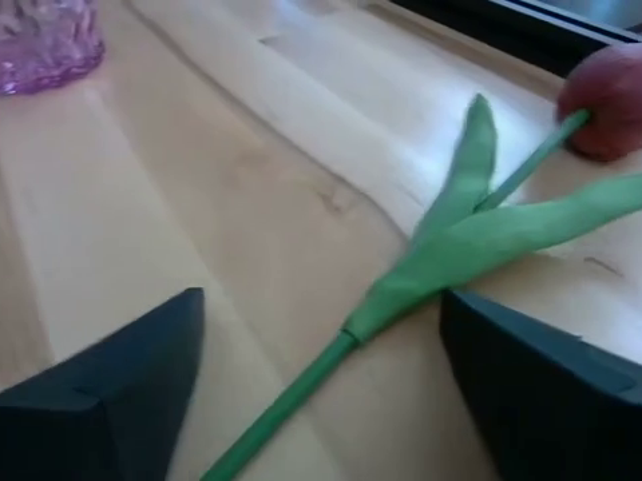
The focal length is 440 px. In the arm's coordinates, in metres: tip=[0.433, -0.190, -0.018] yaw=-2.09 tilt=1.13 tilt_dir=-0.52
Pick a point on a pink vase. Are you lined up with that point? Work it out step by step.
Pink vase: at (20, 44)
Spot straight below the gripper: (335, 311)
Error right in the image ~ -0.126 m
Error up in the image ~ 0.123 m
Image right, in the arm's axes = (cos(yaw), sin(yaw)) = (cos(-2.09), sin(-2.09)) = (-0.496, -0.868)
Image up, in the arm's axes = (-sin(yaw), cos(yaw)) = (0.868, -0.496)
Move = error right * image right + error up * image up = -0.126 * (-0.496, -0.868) + 0.123 * (0.868, -0.496) = (0.169, 0.048) m
Goal = tip + move = (0.433, -0.190) + (0.169, 0.048) = (0.602, -0.142) m
Distance to move = sqrt(0.169**2 + 0.048**2) = 0.176 m
Lined up (within 0.02 m)? 0.176 >= 0.02, so no
